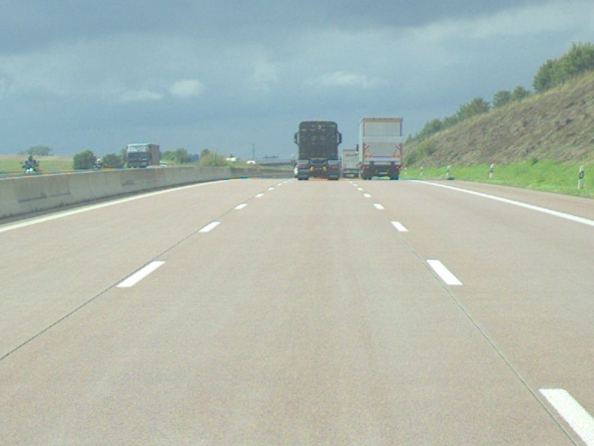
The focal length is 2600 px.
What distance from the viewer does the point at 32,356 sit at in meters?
18.3

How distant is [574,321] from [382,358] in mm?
3809

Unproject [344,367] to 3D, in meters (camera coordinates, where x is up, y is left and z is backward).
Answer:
(-0.96, -0.32, -17.47)

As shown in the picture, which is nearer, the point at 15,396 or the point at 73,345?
the point at 15,396

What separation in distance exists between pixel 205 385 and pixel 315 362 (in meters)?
1.85

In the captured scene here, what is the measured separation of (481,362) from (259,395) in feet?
9.06

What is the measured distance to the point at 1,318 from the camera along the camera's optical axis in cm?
2207

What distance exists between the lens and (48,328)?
20963 millimetres

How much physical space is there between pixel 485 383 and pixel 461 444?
3.28 m

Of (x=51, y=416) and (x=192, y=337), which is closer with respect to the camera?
(x=51, y=416)

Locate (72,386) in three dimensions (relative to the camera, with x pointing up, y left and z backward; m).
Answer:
(-1.00, 1.39, -16.13)

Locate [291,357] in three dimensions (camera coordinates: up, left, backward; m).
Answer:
(-0.94, 0.04, -18.27)

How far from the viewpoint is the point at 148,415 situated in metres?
14.5

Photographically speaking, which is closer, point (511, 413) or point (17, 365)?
point (511, 413)

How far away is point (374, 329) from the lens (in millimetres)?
20963

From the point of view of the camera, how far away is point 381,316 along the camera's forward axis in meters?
22.5

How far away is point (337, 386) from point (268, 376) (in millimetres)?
739

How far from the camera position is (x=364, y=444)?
13111 mm

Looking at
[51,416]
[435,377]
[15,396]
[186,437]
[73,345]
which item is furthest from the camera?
[73,345]

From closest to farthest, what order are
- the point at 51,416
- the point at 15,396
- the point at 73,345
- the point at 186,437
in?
the point at 186,437, the point at 51,416, the point at 15,396, the point at 73,345

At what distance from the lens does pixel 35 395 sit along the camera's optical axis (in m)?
15.4

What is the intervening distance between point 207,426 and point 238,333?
6.46 metres

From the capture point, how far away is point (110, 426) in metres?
13.9
